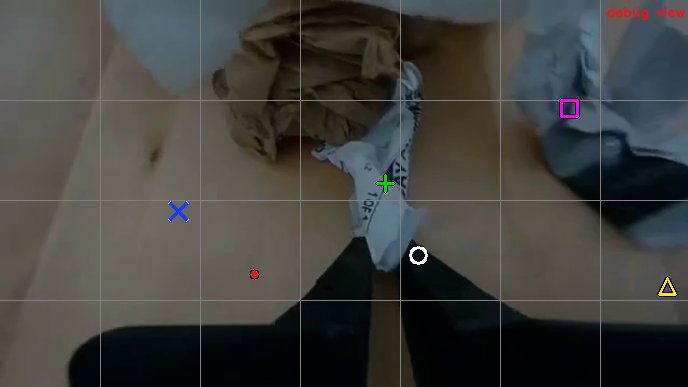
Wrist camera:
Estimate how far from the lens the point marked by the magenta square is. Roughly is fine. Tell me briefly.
Depth: 111 millimetres.
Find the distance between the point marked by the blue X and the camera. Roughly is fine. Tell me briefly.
It's 132 millimetres away.
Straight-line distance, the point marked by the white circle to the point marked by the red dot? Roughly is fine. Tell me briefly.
My estimate is 60 millimetres.
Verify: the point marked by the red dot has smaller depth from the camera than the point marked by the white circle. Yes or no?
No
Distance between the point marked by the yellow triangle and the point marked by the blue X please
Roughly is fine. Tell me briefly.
Around 166 millimetres, point to point.
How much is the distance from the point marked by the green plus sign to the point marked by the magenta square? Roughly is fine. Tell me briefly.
About 67 millimetres apart.
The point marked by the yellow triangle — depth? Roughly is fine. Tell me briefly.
Depth: 100 millimetres.
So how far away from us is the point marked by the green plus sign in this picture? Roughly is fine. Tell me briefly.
I'd say 101 millimetres.
